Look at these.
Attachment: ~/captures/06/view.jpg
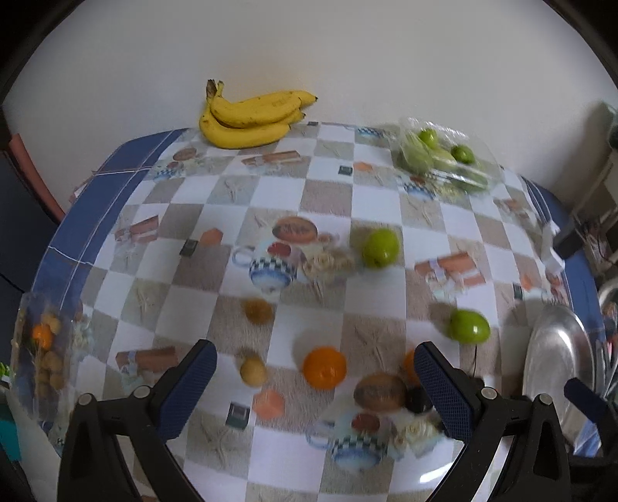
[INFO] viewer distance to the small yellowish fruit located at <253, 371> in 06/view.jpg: 18.5 centimeters
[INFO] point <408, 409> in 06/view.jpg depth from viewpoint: 18.4 centimeters
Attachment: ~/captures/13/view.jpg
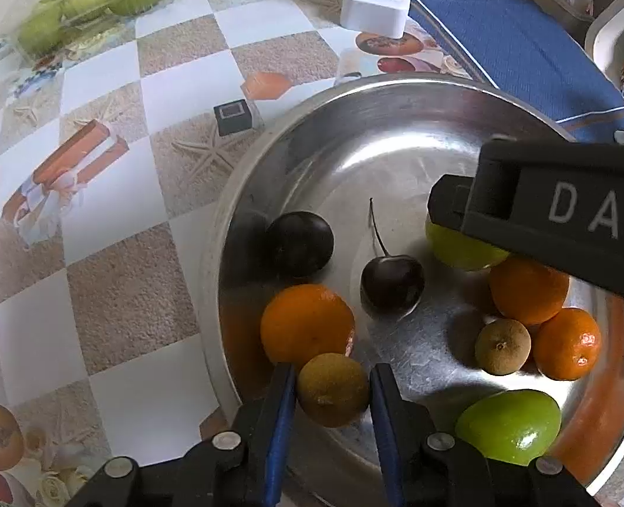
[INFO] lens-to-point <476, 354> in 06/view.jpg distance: 20.7 centimeters
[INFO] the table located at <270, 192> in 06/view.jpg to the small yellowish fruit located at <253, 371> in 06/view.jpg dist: 22.8 centimeters
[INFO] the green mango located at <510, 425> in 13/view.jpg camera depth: 11.3 centimeters
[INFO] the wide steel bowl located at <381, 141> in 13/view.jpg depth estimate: 18.6 centimeters
